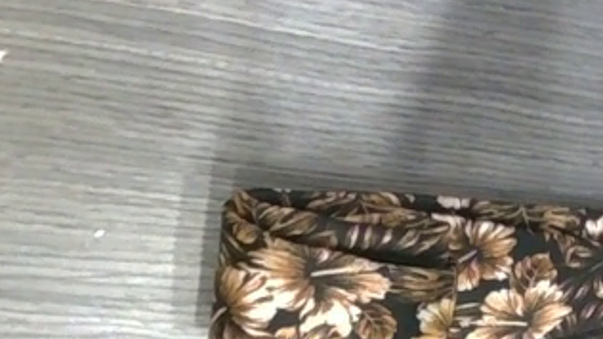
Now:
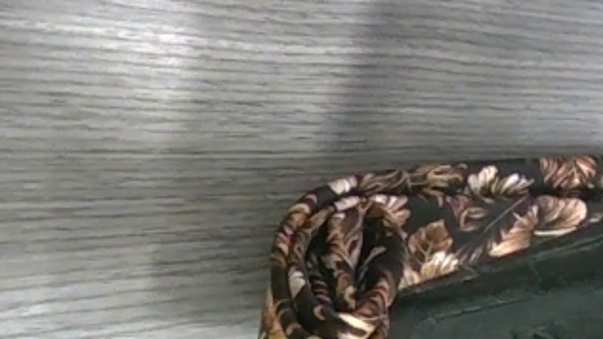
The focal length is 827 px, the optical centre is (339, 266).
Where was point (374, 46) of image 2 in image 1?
[440, 94]
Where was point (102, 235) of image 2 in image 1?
[192, 226]
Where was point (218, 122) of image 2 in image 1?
[296, 145]
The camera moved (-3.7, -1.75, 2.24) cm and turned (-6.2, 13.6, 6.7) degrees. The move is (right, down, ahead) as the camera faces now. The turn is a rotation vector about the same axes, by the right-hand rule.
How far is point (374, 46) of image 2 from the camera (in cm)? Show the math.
In image 1: (440, 94)
Lens distortion: small
With the camera's turn undone = (440, 94) rotated by (6.2, -13.6, -6.7) degrees = (216, -2)
Parallax in x = 216 - 374 = -158 px
Pixels from centre = 216 - 339 = -123 px
Depth = (focal length * move right - pixels from centre * move ahead) / parallax = (827 * (-3.7) - (-123) * 2.24) / (-158) = (-3059.9 - (-275.52)) / (-158) = -2784.38 / (-158) = 17.6 cm
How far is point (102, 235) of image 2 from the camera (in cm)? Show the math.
In image 1: (192, 226)
Lens distortion: small
With the camera's turn undone = (192, 226) rotated by (6.2, -13.6, -6.7) degrees = (-36, 160)
Parallax in x = -36 - 102 = -138 px
Pixels from centre = -36 - 339 = -375 px
Depth = (focal length * move right - pixels from centre * move ahead) / parallax = (827 * (-3.7) - (-375) * 2.24) / (-138) = (-3059.9 - (-840)) / (-138) = -2219.9 / (-138) = 16.1 cm
